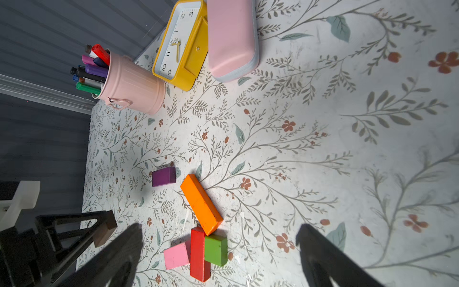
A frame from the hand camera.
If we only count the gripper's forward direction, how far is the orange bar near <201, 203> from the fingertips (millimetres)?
117 millimetres

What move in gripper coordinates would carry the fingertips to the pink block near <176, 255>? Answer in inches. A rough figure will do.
left by 3 inches, then down by 7 inches, then forward by 4 inches

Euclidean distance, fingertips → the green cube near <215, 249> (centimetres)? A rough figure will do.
15 centimetres

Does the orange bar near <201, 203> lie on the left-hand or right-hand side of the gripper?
left

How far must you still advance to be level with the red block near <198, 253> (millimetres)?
79 millimetres

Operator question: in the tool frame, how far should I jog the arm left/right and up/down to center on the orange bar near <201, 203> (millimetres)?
left by 34 millimetres, then down by 103 millimetres

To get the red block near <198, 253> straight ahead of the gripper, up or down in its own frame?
down

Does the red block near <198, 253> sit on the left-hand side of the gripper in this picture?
yep

